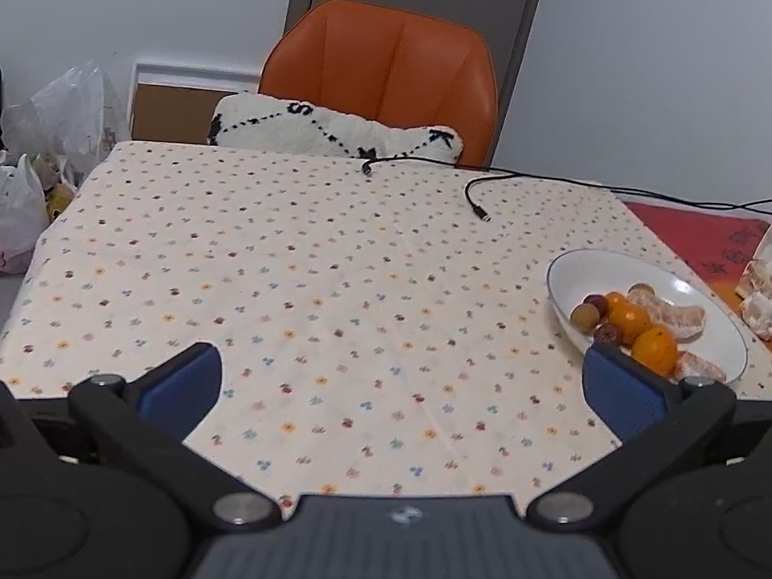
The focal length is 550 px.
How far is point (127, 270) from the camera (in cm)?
38.6
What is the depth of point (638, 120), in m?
1.384
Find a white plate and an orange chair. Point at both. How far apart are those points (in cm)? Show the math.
White plate: pixel (573, 275), depth ≈ 49.6 cm
Orange chair: pixel (388, 79), depth ≈ 109.3 cm
Offset in the image plane ≈ 38.5 cm
Depth offset = 109.3 − 49.6 = 59.7 cm
Distance = √(offset in the image plane² + depth offset²) = √(38.5² + 59.7²) = 71.0 cm
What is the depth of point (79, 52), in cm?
151.6
